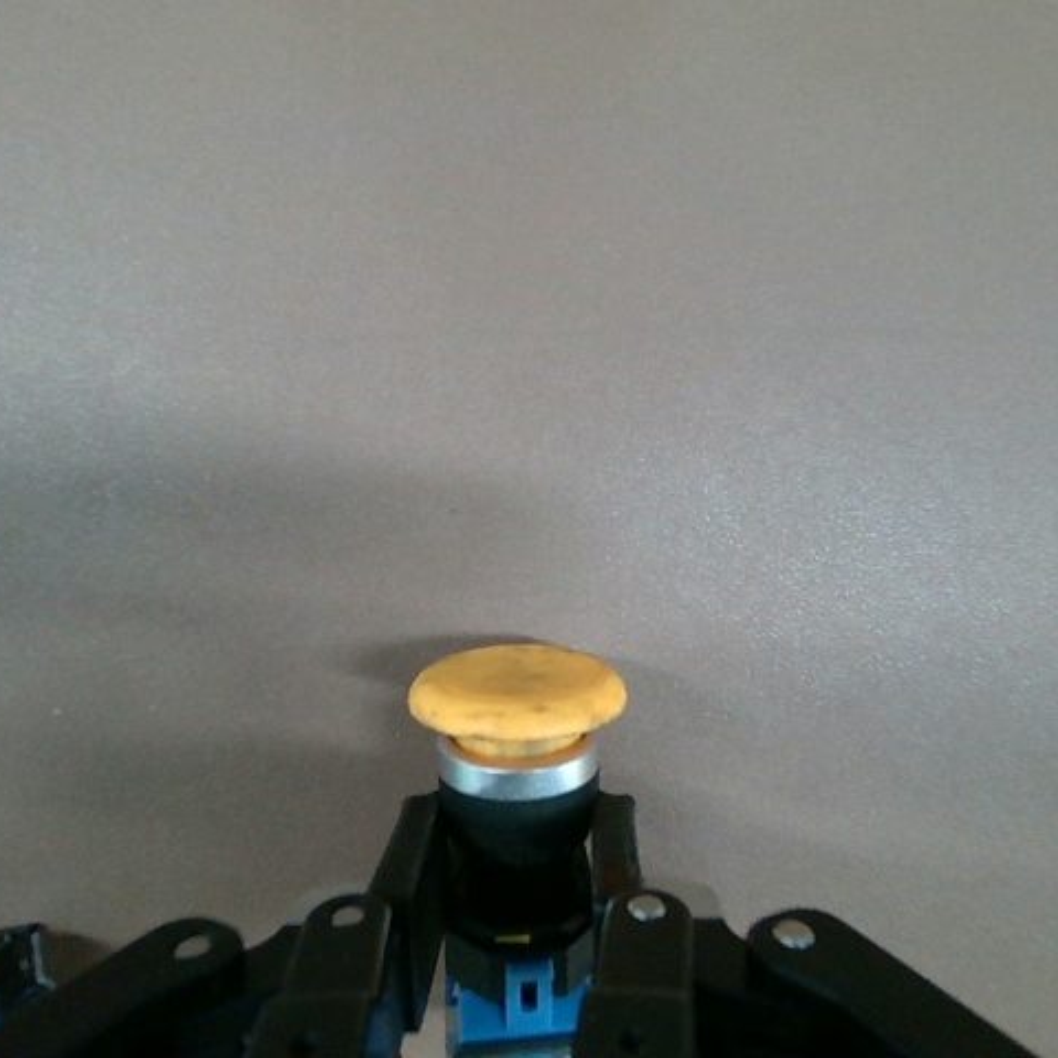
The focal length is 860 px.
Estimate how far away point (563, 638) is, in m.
0.182
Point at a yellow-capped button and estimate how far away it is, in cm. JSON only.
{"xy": [516, 699], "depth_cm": 14.4}
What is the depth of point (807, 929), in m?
0.108
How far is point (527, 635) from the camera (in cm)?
18.1
